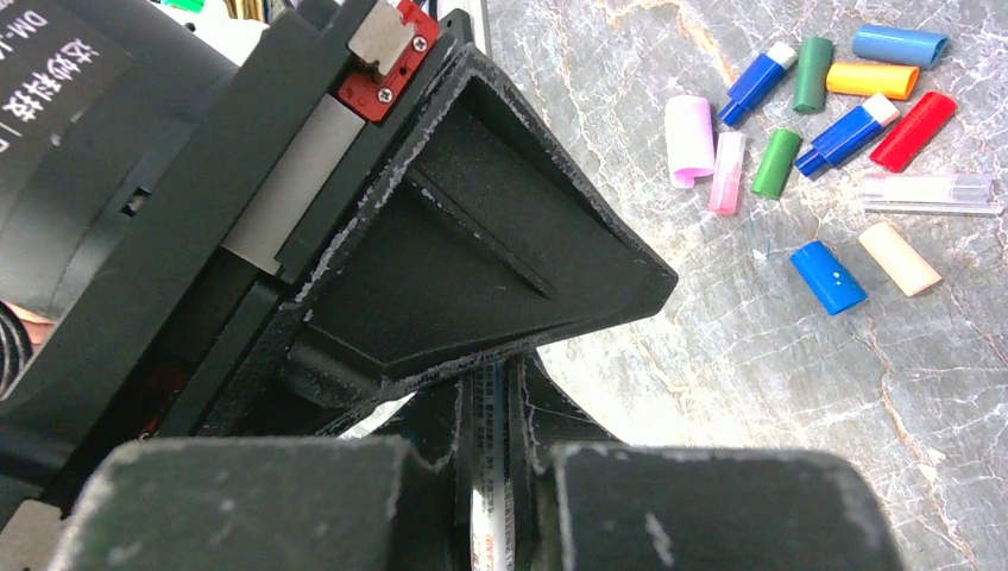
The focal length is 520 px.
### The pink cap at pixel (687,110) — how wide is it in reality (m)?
0.022 m

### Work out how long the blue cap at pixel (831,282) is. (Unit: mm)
31 mm

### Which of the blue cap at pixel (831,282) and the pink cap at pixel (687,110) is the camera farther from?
the pink cap

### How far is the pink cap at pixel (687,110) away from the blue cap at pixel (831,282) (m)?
0.108 m

